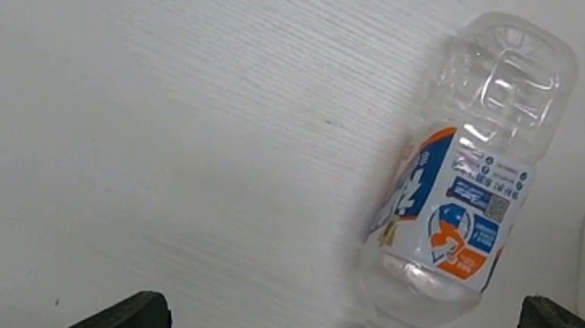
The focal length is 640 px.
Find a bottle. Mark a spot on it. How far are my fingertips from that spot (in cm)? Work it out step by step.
Where the fingertips would meet: pixel (339, 308), depth ≈ 14.9 cm
Bottle: pixel (495, 100), depth ≈ 37.8 cm
Forward = object depth - fingertip depth = 37.8 - 14.9 = 22.9 cm
Right of the fingertips ≈ 8.4 cm
Down from the fingertips ≈ -9.8 cm
Total distance = √(forward² + right² + down²) = √(22.9² + 8.4² + (-9.8)²) = 26.3 cm
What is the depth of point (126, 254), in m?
0.349
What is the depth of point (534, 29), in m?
0.379
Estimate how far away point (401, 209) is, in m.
0.327
